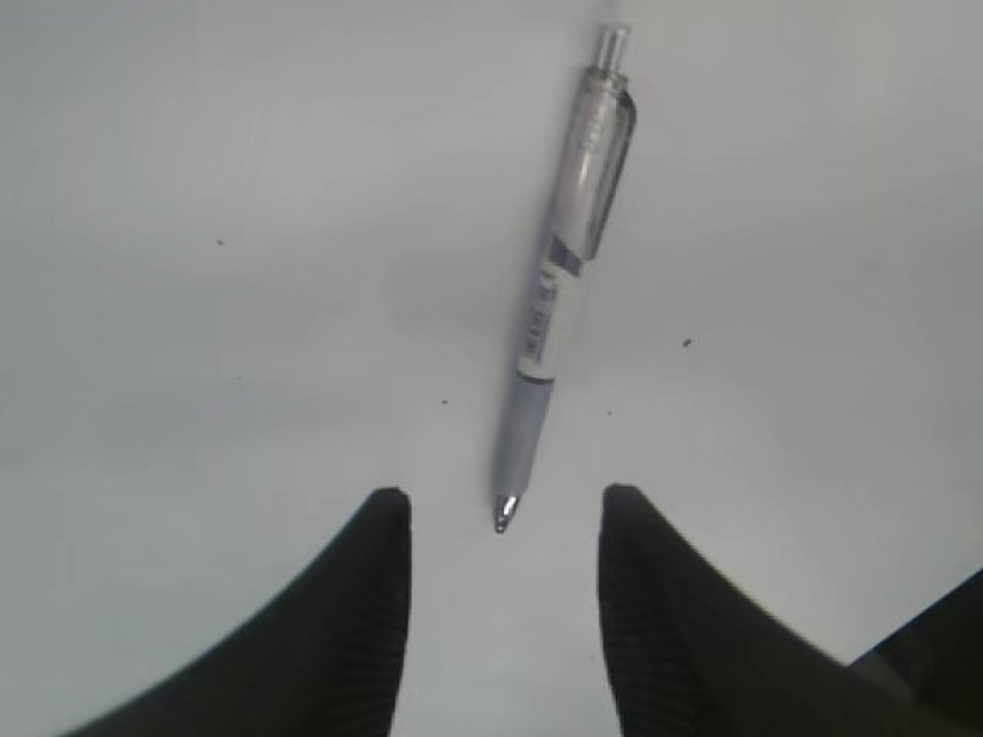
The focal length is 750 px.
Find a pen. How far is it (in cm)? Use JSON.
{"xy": [561, 300], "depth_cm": 20.4}
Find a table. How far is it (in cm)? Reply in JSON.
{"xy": [200, 231], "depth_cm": 20.0}
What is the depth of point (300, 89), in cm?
18.9
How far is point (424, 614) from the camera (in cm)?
25.2
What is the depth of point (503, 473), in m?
0.23
